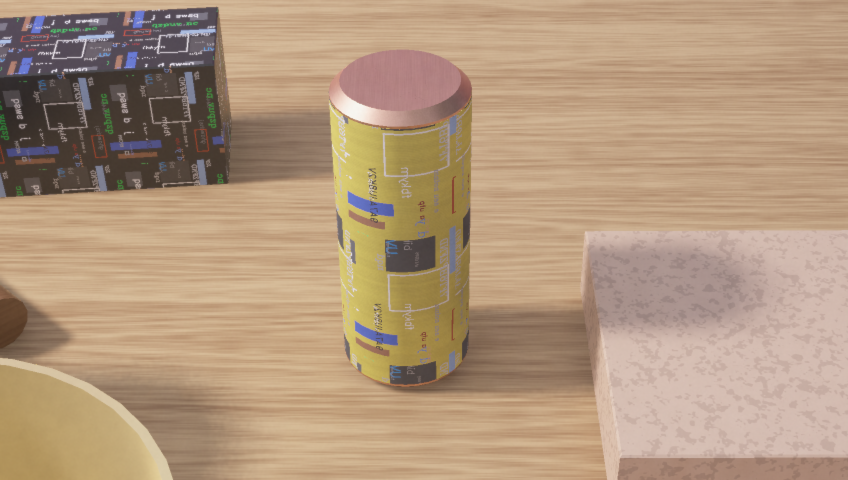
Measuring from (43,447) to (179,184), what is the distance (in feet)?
0.807

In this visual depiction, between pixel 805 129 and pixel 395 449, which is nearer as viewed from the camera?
pixel 395 449

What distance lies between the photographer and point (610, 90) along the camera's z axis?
0.730 metres

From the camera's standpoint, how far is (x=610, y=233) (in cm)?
56.6

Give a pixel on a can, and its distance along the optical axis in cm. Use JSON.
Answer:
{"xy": [403, 213], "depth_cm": 48.0}

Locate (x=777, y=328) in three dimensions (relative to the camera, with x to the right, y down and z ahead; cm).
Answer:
(14.1, 3.5, 51.4)

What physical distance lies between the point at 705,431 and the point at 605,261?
104 mm

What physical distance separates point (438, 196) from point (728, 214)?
0.211 metres

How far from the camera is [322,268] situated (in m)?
0.603

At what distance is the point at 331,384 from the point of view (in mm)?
540

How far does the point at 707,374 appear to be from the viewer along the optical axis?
0.493 metres

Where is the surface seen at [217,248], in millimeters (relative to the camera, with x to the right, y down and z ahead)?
(-98, 4, 616)

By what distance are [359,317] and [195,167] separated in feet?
0.564

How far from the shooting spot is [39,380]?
16.17 inches

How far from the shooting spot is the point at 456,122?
0.467m

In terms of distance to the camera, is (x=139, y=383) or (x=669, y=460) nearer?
(x=669, y=460)

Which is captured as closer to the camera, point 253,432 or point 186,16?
point 253,432

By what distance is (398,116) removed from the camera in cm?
45.8
